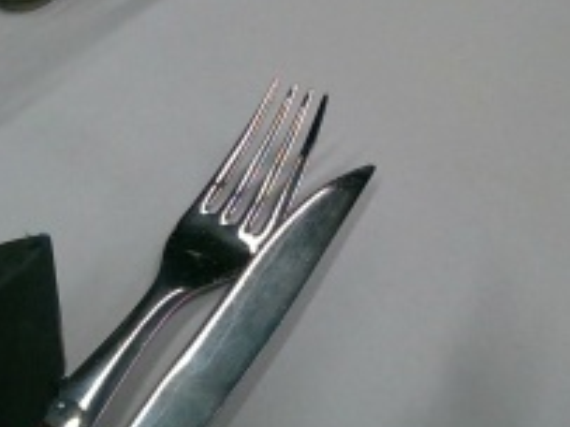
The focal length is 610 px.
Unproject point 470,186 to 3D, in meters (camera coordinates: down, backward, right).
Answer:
(-0.008, -0.177, 0.054)

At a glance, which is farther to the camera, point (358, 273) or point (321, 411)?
point (358, 273)

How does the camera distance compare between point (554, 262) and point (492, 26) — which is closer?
point (554, 262)

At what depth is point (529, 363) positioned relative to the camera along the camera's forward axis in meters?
0.14

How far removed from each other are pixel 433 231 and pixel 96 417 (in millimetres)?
96

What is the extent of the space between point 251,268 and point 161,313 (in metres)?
0.03

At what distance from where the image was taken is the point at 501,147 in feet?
0.62

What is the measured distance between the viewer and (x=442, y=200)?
173 mm

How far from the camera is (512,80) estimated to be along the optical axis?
210mm

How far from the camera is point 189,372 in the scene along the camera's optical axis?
135 millimetres

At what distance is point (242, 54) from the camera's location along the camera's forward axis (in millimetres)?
209

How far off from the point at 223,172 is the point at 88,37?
0.251ft

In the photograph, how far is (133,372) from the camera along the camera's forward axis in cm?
13.4

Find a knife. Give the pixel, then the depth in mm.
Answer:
[256, 301], 147 mm

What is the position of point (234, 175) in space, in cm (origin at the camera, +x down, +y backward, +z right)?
(-1.1, -17.4, -1.4)

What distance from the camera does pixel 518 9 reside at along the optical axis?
24.0 centimetres

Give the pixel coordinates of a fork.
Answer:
(248, 181)

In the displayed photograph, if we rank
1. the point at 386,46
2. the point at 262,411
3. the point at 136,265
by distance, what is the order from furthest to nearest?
the point at 386,46 → the point at 136,265 → the point at 262,411

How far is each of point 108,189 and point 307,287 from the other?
0.202 feet
